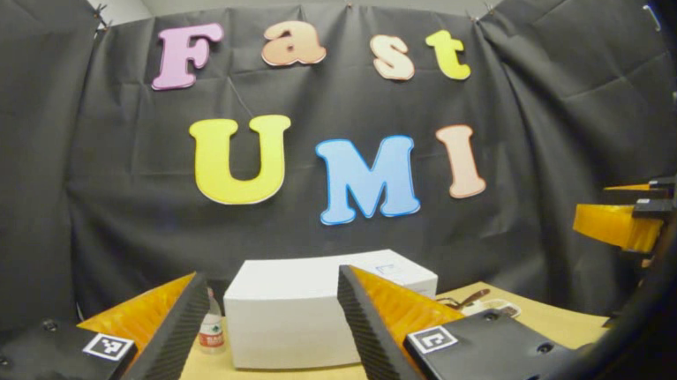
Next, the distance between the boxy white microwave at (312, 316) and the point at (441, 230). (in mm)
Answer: roughly 663 millimetres
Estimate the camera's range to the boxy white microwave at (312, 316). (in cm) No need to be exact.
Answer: 51 centimetres.
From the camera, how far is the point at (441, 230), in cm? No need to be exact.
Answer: It's about 101 centimetres away.
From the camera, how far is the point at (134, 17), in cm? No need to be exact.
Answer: Maybe 159 centimetres.
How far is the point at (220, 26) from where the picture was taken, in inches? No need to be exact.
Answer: I'd say 38 inches.
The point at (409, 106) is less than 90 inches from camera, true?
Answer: yes
